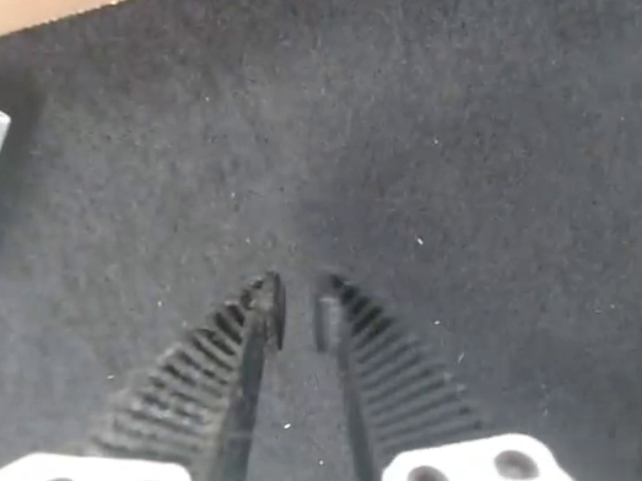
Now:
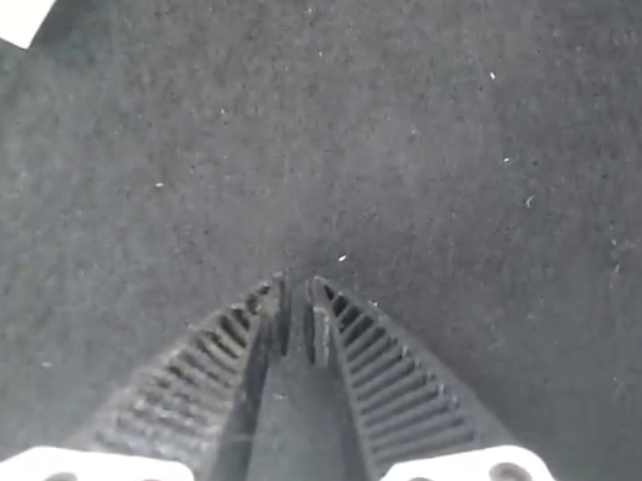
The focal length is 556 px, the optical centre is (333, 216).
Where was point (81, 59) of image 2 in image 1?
[27, 255]
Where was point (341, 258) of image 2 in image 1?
[287, 425]
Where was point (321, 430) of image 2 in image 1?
out of view
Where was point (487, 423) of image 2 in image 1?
on the gripper
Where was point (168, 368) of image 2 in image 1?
on the gripper
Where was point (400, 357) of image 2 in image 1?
on the gripper
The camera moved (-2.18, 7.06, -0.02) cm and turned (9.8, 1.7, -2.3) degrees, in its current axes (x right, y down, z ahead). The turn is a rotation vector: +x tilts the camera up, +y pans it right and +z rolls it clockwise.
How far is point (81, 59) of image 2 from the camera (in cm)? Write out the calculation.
Same point in image 1: (27, 255)
Lens distortion: small
Without the rotation = (27, 255) rotated by (-9.8, -1.7, 2.3) degrees = (-6, 341)
Parallax in y = 341 − 59 = 282 px
Pixels from centre = 341 − 216 = 125 px
Depth = (focal length × move down − pixels from centre × move ahead) / parallax = (556 × 7.06 − 125 × (-0.02)) / 282 = (3925.36 − (-2.5)) / 282 = 3927.86 / 282 = 13.9 cm
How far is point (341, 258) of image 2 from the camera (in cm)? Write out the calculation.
Same point in image 1: (287, 425)
Lens distortion: small
Without the rotation = (287, 425) rotated by (-9.8, -1.7, 2.3) degrees = (255, 540)
Parallax in y = 540 − 258 = 282 px
Pixels from centre = 540 − 216 = 324 px
Depth = (focal length × move down − pixels from centre × move ahead) / parallax = (556 × 7.06 − 324 × (-0.02)) / 282 = (3925.36 − (-6.48)) / 282 = 3931.84 / 282 = 13.9 cm
